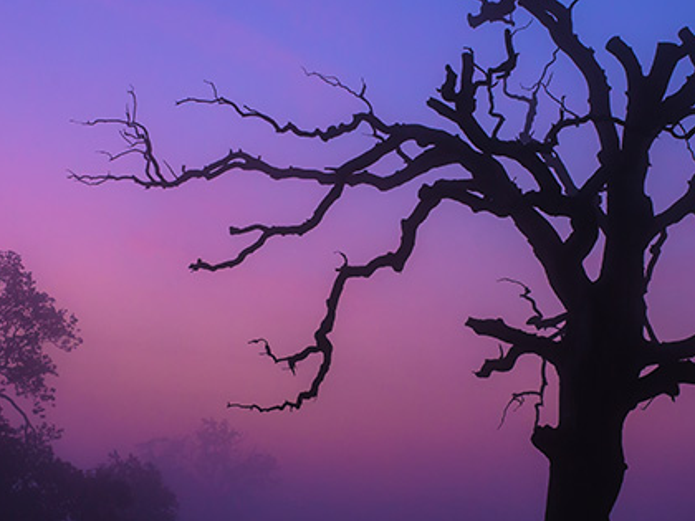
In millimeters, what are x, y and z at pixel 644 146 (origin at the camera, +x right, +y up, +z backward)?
(5695, 2188, -17682)

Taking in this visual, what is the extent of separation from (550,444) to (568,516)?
1250 mm

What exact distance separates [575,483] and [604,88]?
846cm

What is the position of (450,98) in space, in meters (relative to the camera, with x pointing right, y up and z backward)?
(1.82, 2.84, -16.31)

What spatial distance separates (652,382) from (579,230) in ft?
9.82

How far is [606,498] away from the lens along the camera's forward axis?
15683mm

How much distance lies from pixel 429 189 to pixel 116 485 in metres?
37.3

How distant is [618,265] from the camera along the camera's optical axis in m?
17.0

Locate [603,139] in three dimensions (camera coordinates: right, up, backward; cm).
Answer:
(508, 240, -1835)

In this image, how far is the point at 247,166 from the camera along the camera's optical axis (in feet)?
60.7

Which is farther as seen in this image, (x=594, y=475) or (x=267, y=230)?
(x=267, y=230)

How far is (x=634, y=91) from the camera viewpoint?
17813 millimetres

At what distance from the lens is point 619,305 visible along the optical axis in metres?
16.7

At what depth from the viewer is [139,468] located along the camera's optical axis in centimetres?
5851

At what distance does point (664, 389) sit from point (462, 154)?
18.3 feet

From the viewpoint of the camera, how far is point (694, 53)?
1832 cm

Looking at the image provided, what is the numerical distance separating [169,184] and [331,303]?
14.1 feet

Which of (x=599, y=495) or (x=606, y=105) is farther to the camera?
(x=606, y=105)

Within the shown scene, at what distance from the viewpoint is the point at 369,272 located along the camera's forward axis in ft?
57.6

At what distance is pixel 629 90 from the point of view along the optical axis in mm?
17926

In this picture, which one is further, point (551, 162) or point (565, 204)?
point (551, 162)
